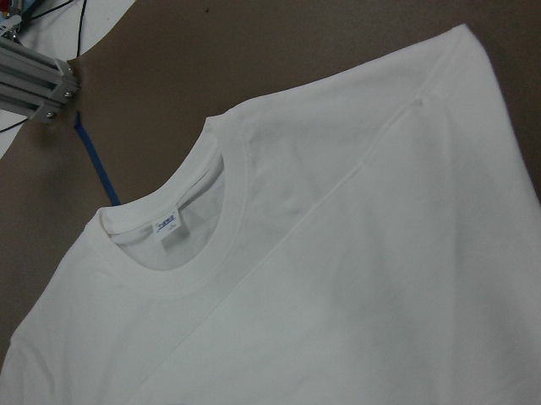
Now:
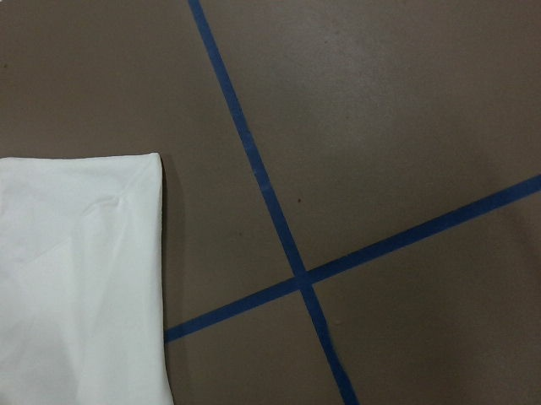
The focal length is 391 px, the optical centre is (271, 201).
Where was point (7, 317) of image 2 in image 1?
[300, 278]
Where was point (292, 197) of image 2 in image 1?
out of view
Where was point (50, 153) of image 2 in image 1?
[299, 80]
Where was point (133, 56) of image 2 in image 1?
out of view
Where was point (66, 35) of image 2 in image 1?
out of view
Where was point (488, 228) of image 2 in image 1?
out of view
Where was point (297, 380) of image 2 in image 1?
out of view
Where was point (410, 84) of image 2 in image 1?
out of view
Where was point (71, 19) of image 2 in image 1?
out of view
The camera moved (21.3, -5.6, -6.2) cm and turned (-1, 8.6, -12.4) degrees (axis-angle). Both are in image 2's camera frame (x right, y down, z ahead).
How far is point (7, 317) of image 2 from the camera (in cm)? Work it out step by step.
Match in image 1: (300, 278)
Lens distortion: small
With the camera's turn undone = (300, 278) rotated by (1, -8.6, 12.4) degrees = (225, 269)
Shift in x = 225 − 7 = 218 px
Pixels from centre = 225 − 271 = -46 px
Depth = (focal length × move right − pixels from centre × move ahead) ÷ shift = (391 × 21.3 − (-46) × (-6.2)) ÷ 218 = (8328.3 − 285.2) ÷ 218 = 8043.1 ÷ 218 = 36.9 cm
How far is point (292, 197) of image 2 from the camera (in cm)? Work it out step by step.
Match in image 1: out of view, so can't triangulate
Depth ≈ 30.6 cm
